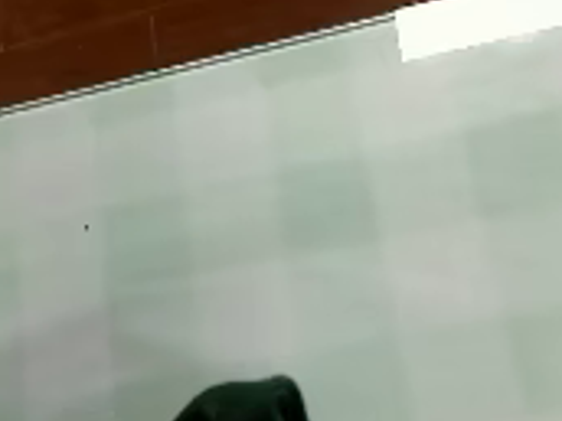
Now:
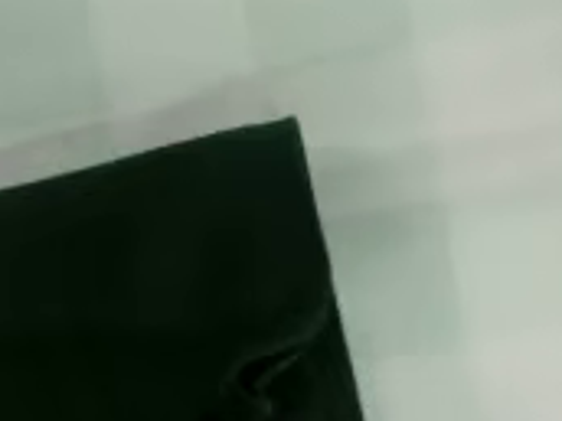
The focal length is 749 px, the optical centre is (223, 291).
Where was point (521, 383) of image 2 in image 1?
out of view
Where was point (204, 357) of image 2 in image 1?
out of view
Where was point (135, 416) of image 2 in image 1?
out of view
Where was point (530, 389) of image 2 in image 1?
out of view
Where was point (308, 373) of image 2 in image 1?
out of view
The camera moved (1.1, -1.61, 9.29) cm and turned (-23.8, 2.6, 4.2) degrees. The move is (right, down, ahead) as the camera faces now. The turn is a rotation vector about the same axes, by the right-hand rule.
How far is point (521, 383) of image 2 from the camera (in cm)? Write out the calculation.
In image 1: out of view, so can't triangulate
Depth by eye ≈ 19.8 cm
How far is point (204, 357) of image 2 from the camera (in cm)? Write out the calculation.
In image 1: out of view, so can't triangulate
Depth by eye ≈ 20.8 cm
